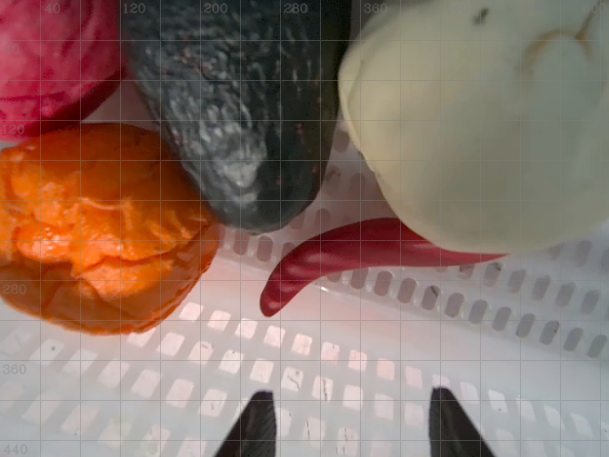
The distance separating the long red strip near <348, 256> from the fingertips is 2.2 inches.
